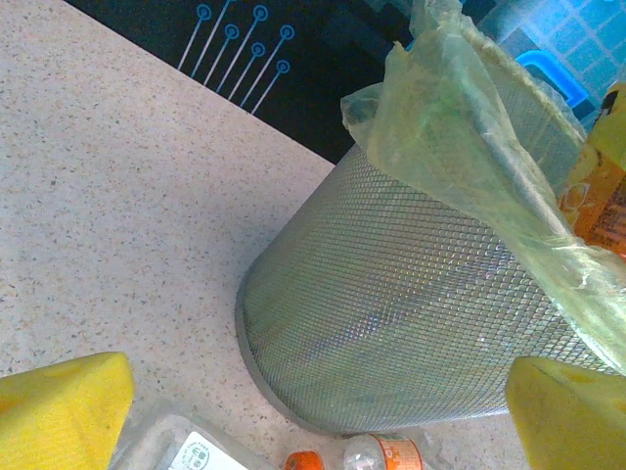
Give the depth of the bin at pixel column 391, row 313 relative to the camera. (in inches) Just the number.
8.5
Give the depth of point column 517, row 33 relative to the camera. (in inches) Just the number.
17.5
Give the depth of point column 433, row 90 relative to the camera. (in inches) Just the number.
7.0
